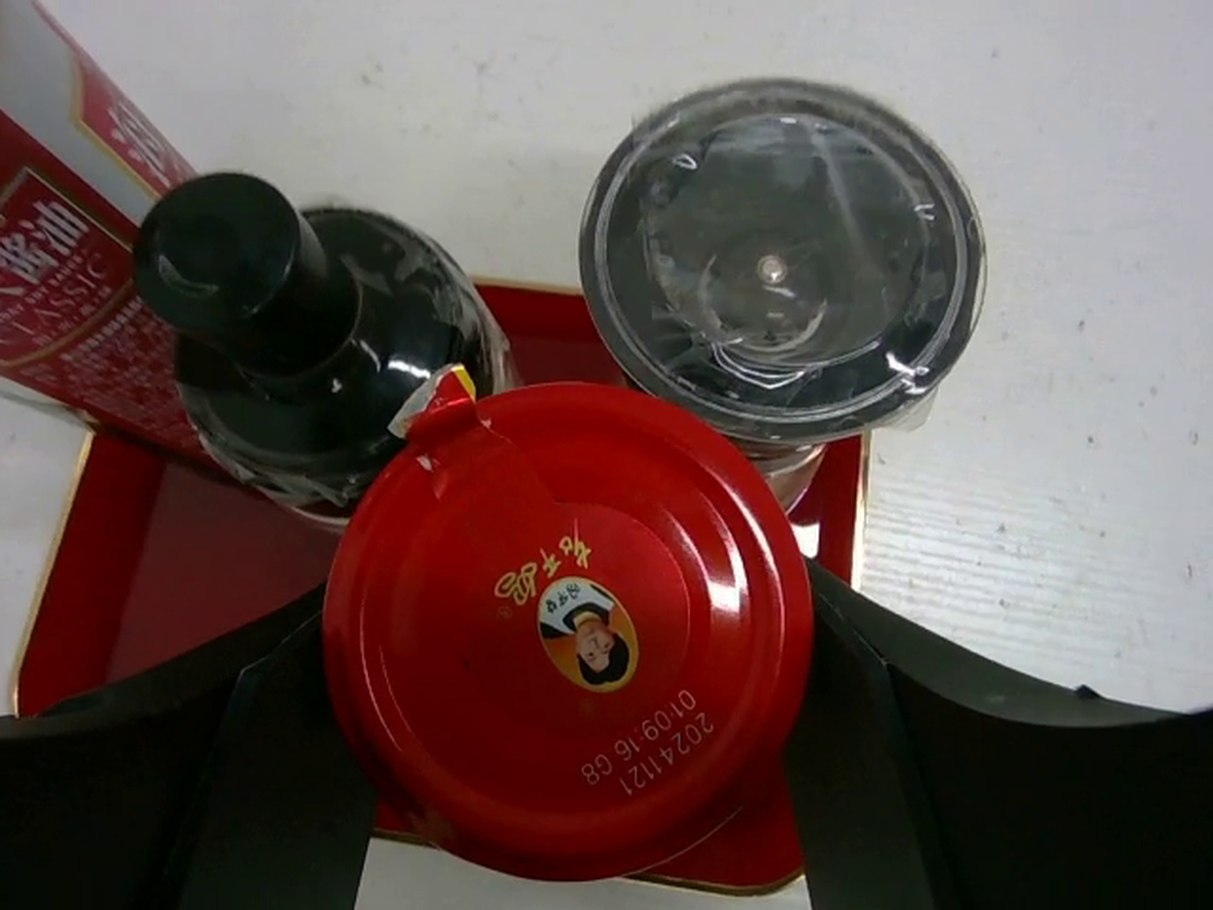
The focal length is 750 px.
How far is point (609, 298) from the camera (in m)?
0.113
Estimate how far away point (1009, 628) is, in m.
0.228
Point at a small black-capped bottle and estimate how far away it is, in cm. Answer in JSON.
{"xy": [313, 317], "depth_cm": 11.2}
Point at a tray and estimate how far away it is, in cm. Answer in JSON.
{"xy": [171, 558], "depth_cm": 23.8}
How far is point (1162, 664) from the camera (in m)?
0.224
